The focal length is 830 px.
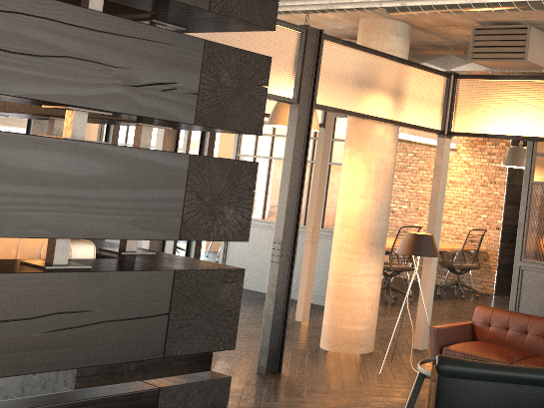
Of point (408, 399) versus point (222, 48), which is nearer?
point (222, 48)

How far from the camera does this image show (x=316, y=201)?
30.4 feet

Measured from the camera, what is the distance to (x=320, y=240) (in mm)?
10706

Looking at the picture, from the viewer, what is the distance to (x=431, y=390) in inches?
151

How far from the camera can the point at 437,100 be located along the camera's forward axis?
796 centimetres

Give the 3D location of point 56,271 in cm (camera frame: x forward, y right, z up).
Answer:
(269, -59, -19)

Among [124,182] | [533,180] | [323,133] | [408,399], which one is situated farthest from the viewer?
[323,133]

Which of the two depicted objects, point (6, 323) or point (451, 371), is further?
point (451, 371)

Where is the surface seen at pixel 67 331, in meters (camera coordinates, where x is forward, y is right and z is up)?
(2.73, -0.57, -0.37)

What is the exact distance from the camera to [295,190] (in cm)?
684

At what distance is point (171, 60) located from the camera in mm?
2848

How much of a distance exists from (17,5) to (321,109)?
450 cm

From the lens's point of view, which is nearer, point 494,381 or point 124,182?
point 124,182

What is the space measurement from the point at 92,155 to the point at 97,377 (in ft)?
2.31

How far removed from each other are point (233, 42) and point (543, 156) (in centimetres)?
379

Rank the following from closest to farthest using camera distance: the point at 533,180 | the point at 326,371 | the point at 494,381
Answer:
the point at 494,381
the point at 326,371
the point at 533,180

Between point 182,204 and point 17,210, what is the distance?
0.53 meters

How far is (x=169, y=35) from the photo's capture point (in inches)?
111

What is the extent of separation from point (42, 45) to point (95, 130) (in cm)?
1228

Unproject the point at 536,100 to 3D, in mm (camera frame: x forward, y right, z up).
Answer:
(7341, 2384, 950)

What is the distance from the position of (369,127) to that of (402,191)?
6.98 meters

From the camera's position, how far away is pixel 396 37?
7.67 meters

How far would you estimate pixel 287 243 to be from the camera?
6846 millimetres
